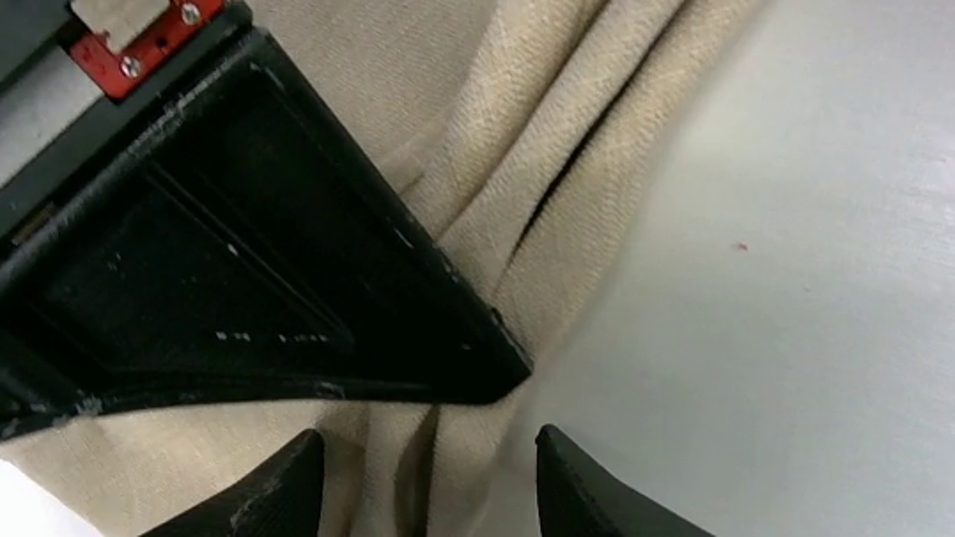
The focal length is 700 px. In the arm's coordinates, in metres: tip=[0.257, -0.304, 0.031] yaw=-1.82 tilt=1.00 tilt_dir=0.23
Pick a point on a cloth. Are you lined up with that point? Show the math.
Cloth: at (511, 68)
Where the gripper would land if lowered vertically: (435, 440)
Error right in the image ~ 0.021 m
Error up in the image ~ 0.076 m
Image right, in the arm's axes = (cos(yaw), sin(yaw)) = (cos(-1.82), sin(-1.82)) = (-0.247, -0.969)
Image up, in the arm's axes = (-sin(yaw), cos(yaw)) = (0.969, -0.247)
Move = error right * image right + error up * image up = 0.021 * (-0.247, -0.969) + 0.076 * (0.969, -0.247) = (0.068, -0.039) m
Goal = tip + move = (0.257, -0.304) + (0.068, -0.039) = (0.325, -0.343) m
Distance to move = sqrt(0.068**2 + (-0.039)**2) = 0.078 m
Lined up (within 0.02 m)? 0.078 >= 0.02, so no
